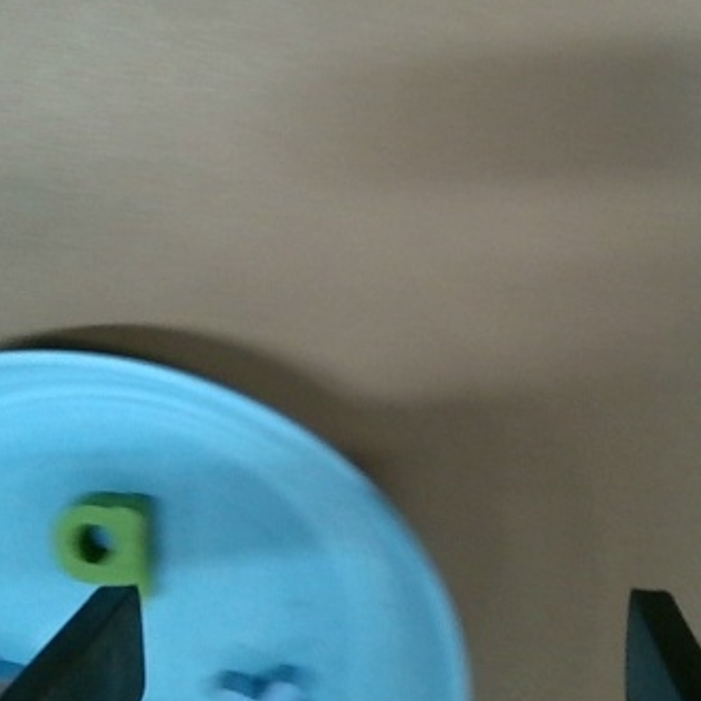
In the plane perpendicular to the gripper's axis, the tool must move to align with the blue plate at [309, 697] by 2.7 cm left and 5.5 cm down.
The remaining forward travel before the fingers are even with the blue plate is 7.3 cm.
